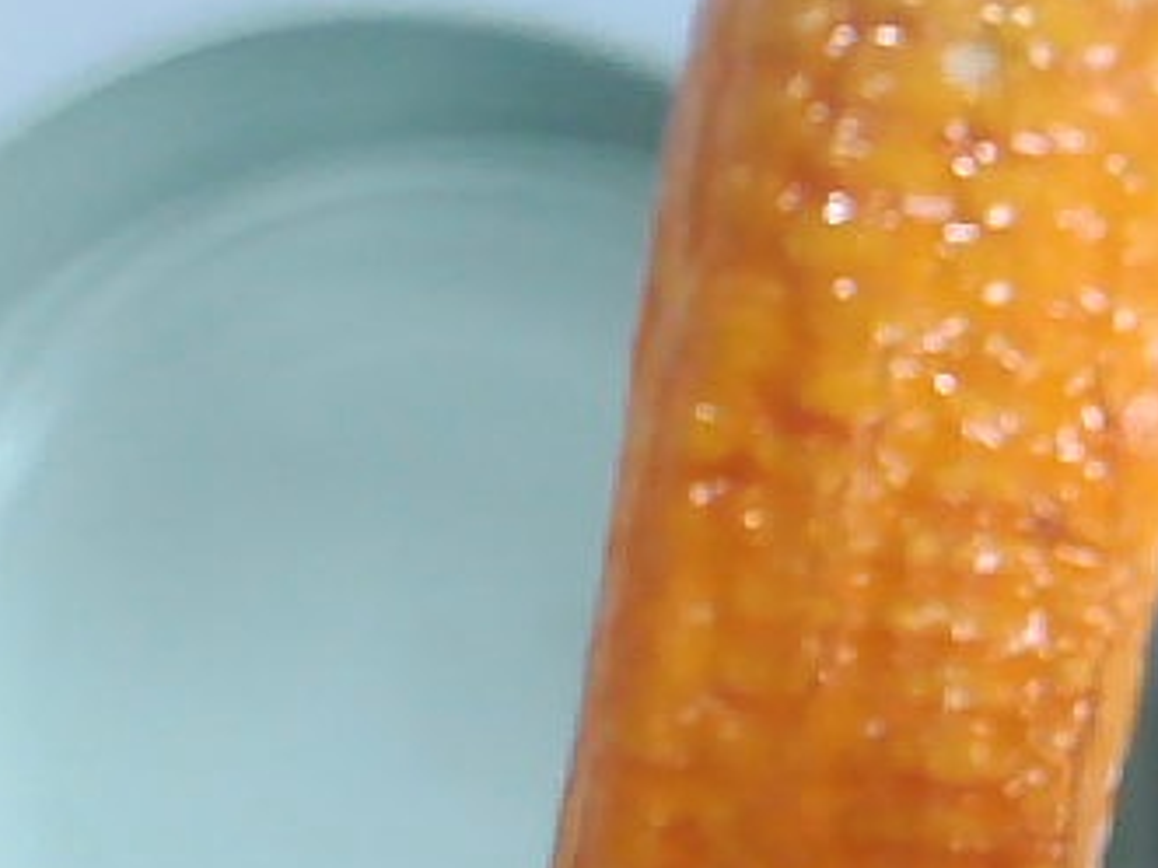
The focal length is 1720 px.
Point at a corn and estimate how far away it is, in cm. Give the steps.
Location: (897, 495)
Edges: (598, 636), (1130, 720)
Apparent span = sqrt((1130 - 598)^2 + (720 - 636)^2) = 539 px
Physical span: about 3.2 cm
Depth = focal length * physical span / apparent span = 1720 * 3.2 / 539 = 10.2 cm
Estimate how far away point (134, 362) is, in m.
0.254
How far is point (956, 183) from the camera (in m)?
0.095
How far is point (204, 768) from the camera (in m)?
0.256
